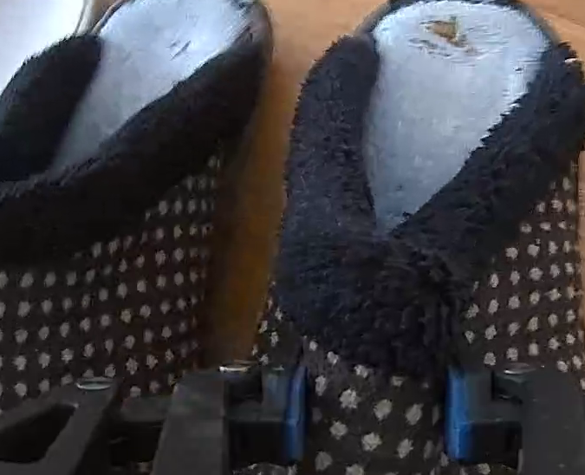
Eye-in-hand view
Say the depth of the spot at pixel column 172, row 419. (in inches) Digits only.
3.5
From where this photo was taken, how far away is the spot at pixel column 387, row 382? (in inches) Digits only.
4.6
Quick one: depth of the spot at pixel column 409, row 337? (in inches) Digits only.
4.6
